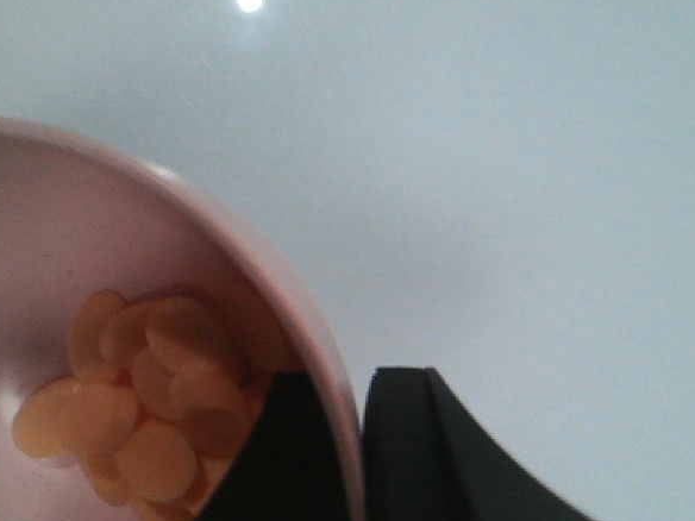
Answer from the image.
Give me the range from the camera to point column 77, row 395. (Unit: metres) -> 0.152 metres
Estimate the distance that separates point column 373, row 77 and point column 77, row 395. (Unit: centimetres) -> 15.9 centimetres
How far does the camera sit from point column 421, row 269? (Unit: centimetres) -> 22.9 centimetres
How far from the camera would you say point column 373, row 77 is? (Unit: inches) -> 9.3 inches
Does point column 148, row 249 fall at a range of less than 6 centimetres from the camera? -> no
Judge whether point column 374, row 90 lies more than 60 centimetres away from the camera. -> no
